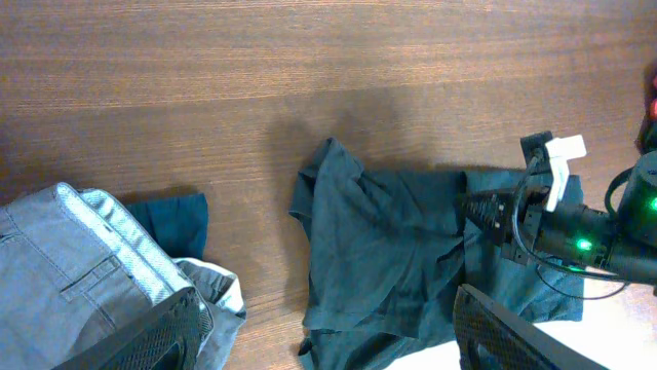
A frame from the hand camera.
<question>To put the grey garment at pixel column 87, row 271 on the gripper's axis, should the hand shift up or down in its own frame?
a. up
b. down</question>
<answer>b. down</answer>
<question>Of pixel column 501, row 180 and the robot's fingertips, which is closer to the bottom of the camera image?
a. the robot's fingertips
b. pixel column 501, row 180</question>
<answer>a. the robot's fingertips</answer>
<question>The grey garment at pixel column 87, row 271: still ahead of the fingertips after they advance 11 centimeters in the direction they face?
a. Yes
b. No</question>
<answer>a. Yes</answer>
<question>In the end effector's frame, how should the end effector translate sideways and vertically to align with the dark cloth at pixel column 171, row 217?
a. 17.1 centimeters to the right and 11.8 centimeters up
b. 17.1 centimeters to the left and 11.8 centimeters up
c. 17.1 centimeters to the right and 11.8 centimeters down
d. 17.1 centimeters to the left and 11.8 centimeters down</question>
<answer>d. 17.1 centimeters to the left and 11.8 centimeters down</answer>
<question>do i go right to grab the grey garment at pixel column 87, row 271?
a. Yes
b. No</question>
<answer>b. No</answer>
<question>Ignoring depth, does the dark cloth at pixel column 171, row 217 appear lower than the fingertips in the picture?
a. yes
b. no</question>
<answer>b. no</answer>
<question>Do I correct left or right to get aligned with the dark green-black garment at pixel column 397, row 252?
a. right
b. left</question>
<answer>a. right</answer>
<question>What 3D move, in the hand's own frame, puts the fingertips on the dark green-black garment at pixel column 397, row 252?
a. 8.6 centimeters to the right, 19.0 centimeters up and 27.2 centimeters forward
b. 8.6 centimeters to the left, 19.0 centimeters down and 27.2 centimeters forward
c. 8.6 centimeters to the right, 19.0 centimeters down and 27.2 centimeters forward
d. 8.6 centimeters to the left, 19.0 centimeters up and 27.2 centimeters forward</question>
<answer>c. 8.6 centimeters to the right, 19.0 centimeters down and 27.2 centimeters forward</answer>
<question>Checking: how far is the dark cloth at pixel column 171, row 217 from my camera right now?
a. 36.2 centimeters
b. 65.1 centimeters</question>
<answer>a. 36.2 centimeters</answer>
